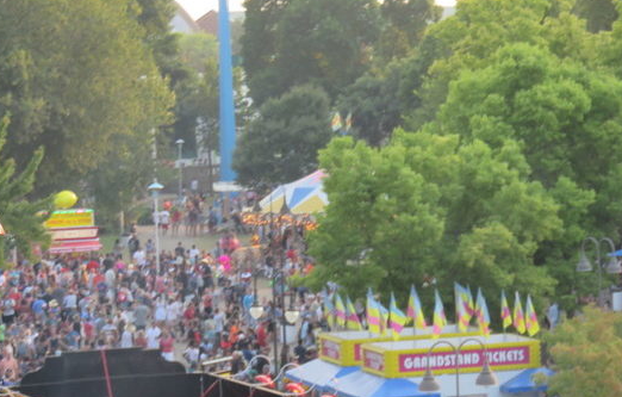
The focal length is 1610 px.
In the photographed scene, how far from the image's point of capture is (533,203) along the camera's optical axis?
40583 mm

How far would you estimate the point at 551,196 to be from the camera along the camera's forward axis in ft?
142

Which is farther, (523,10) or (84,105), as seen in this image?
(84,105)

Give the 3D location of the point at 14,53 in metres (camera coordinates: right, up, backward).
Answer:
(-13.03, 6.39, -71.49)

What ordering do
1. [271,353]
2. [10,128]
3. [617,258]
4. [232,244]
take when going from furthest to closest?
[10,128] > [232,244] > [617,258] > [271,353]

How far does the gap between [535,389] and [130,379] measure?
33.2 ft

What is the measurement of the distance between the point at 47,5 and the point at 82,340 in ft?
115

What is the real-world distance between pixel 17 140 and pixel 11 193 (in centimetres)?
4086

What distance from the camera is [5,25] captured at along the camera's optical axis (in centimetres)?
7335

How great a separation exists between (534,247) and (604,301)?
4800 millimetres

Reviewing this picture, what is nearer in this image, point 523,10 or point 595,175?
point 595,175

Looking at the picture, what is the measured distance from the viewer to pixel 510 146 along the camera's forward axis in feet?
140

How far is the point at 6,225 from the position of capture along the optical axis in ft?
115

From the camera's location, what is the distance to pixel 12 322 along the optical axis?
4462 cm

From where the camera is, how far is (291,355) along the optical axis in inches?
1598

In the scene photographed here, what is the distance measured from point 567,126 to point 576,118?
0.51m

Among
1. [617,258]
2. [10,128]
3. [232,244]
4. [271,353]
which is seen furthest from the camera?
[10,128]

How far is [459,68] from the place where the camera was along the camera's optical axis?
59.0m

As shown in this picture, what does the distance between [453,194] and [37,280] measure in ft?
59.6

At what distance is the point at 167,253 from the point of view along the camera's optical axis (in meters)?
62.0

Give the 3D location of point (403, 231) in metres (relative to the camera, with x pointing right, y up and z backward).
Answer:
(2.24, -0.81, -39.08)

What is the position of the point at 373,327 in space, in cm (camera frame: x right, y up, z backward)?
(130, -268, -3358)

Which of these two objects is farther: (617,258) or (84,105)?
(84,105)
